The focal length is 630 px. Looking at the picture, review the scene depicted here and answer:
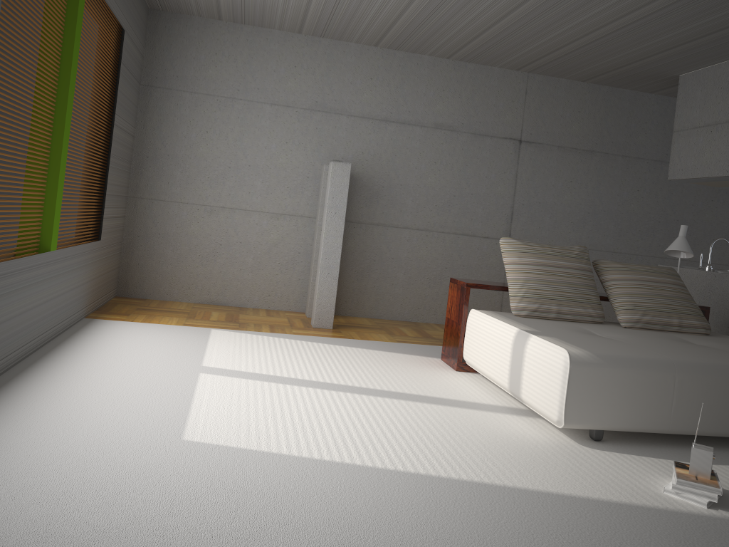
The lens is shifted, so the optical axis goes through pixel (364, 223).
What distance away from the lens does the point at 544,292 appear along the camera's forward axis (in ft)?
15.9

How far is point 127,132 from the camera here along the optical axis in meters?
6.44

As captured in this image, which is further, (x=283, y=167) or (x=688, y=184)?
(x=688, y=184)

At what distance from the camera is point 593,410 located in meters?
3.53

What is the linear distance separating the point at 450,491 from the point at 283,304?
4.66 m

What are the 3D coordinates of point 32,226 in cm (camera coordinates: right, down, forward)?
(-224, 3, 424)

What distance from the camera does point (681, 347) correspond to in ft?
13.6

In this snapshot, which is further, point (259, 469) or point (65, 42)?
point (65, 42)

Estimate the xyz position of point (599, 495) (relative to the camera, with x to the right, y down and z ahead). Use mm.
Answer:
(1062, 1228, 2840)

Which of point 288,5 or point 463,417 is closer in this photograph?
point 463,417

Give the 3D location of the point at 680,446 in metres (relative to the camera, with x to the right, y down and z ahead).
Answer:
(1.88, 1.32, 3.73)

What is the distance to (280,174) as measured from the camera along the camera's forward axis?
7128 mm

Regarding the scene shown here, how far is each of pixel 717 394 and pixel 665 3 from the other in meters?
3.14

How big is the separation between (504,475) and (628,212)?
583 centimetres

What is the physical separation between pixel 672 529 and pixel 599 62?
17.9 feet

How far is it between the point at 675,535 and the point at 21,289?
3.63 m

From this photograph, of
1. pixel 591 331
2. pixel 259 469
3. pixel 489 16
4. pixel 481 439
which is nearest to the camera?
pixel 259 469

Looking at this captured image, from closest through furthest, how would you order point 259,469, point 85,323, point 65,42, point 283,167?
point 259,469 < point 65,42 < point 85,323 < point 283,167

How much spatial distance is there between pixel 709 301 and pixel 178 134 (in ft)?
18.9

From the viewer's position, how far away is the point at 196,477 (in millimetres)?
2545

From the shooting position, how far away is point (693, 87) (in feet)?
22.4

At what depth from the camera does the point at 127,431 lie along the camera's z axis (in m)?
2.96

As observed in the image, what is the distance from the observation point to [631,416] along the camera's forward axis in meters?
3.57
